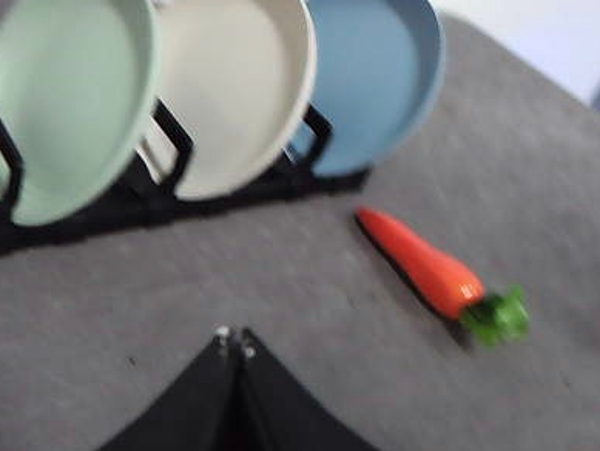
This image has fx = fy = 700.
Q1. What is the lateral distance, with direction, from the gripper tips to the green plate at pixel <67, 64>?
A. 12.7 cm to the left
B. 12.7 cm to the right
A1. A

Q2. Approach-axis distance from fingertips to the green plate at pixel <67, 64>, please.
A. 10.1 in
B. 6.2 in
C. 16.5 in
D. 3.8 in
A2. C

